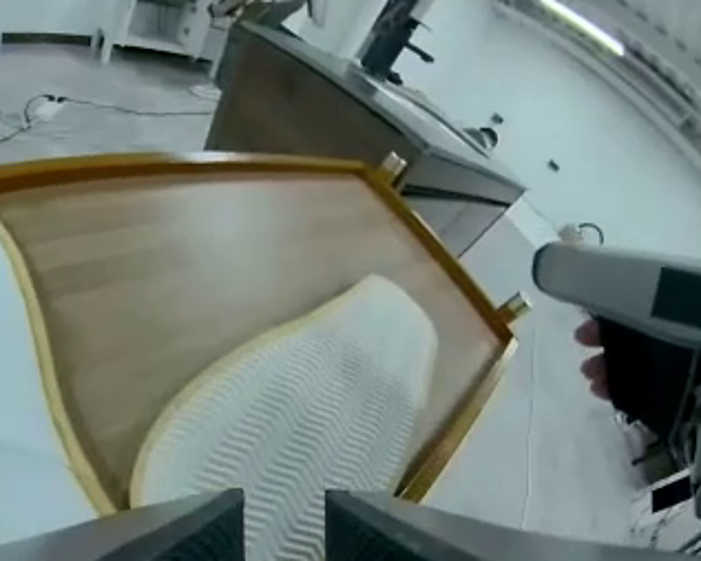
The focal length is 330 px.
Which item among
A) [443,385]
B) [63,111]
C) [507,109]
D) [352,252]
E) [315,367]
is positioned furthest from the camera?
[507,109]

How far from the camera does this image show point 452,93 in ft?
16.693

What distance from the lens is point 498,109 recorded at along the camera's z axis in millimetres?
4754

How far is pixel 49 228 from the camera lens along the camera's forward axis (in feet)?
0.479

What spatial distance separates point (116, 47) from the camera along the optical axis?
207.3cm

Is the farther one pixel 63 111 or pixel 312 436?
pixel 63 111

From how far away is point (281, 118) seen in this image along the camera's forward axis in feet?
1.833

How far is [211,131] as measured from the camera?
687 mm

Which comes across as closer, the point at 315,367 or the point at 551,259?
the point at 551,259

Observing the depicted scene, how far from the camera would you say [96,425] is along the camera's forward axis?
0.356ft

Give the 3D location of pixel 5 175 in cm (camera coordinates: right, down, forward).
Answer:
(-19.5, -7.2, 13.2)

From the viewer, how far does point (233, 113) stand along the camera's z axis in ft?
2.080

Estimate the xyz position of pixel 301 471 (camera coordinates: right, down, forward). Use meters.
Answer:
(-0.020, 0.088, 0.137)

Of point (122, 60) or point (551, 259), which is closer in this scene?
point (551, 259)

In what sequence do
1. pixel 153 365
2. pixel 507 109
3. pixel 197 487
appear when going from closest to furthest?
pixel 197 487, pixel 153 365, pixel 507 109

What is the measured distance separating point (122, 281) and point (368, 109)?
0.411m

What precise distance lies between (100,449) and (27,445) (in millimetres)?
31

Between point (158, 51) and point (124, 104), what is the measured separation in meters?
1.417

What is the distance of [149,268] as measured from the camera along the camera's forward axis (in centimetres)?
17.4

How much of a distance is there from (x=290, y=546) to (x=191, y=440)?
0.206 feet

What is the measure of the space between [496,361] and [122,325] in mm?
332

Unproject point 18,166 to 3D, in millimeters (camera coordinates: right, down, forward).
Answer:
(-192, -79, 140)

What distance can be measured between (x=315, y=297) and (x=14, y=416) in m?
0.195
